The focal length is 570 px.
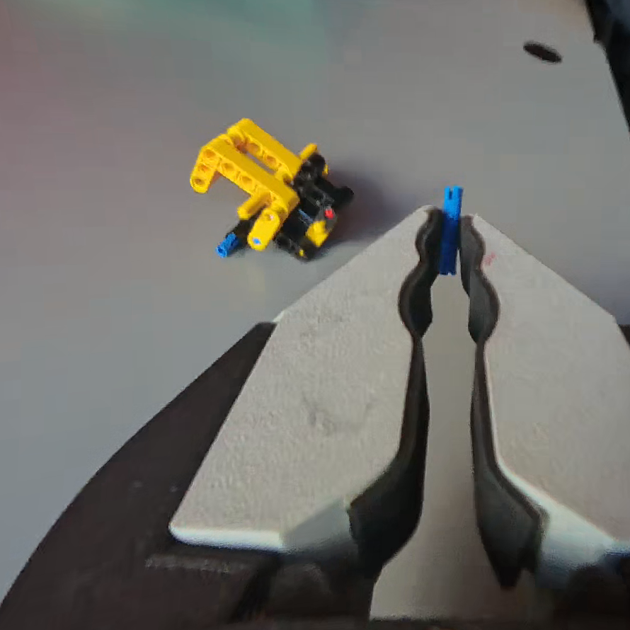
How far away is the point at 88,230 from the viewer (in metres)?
0.244

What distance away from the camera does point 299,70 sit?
0.348m

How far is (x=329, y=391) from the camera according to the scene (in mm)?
86

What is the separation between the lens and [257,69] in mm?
342

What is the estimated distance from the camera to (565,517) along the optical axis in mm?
63

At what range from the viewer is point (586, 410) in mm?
74

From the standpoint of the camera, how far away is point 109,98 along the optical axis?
302 mm

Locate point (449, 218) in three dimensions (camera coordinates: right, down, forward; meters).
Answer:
(0.033, -0.024, 0.135)

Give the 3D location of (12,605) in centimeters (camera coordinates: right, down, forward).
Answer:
(-2.9, 2.9, 6.9)

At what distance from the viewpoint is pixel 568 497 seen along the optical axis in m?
0.065

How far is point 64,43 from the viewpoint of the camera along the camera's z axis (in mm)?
329
